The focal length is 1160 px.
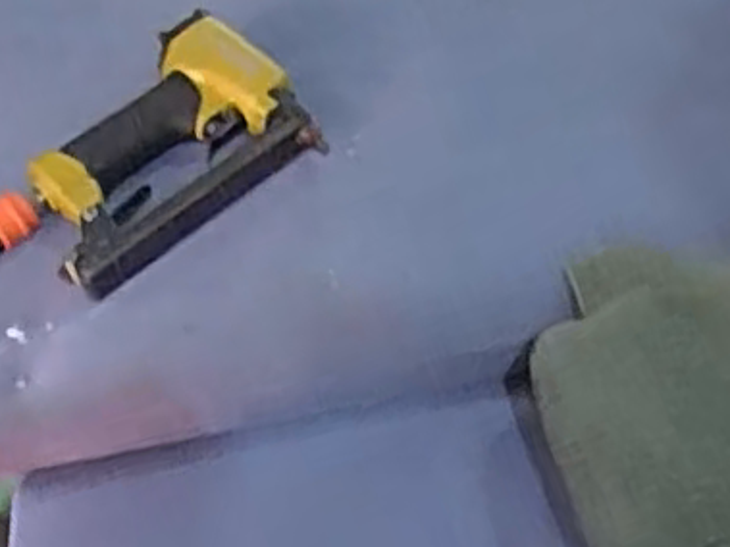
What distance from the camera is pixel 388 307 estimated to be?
70.2 cm

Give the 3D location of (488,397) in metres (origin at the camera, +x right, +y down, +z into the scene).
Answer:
(0.071, 0.072, 0.665)

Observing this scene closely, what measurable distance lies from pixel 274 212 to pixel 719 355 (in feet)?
0.937

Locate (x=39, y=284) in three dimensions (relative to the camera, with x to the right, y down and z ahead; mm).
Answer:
(-195, 7, 702)

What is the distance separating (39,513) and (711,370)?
0.383m

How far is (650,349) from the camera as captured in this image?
63.1 centimetres

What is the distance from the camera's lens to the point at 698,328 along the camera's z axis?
0.626 m

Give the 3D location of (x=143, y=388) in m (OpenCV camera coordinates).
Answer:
(-0.128, 0.066, 0.670)

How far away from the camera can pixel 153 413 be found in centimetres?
67.2

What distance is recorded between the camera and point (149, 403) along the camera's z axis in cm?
67.1

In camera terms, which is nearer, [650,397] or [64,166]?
[650,397]

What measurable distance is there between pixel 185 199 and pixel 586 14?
309mm

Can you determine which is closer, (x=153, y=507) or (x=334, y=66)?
(x=153, y=507)

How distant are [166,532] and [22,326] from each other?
151 millimetres

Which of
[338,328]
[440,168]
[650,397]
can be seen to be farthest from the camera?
[440,168]

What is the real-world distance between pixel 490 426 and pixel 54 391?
0.819 ft

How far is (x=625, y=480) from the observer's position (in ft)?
2.004

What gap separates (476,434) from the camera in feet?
2.136

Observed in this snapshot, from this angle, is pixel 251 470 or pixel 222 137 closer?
pixel 251 470

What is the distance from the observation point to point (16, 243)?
732 mm

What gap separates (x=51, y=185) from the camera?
737 millimetres

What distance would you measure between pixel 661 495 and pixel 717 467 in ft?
0.107

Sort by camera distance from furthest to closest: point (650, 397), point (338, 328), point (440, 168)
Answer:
point (440, 168) → point (338, 328) → point (650, 397)
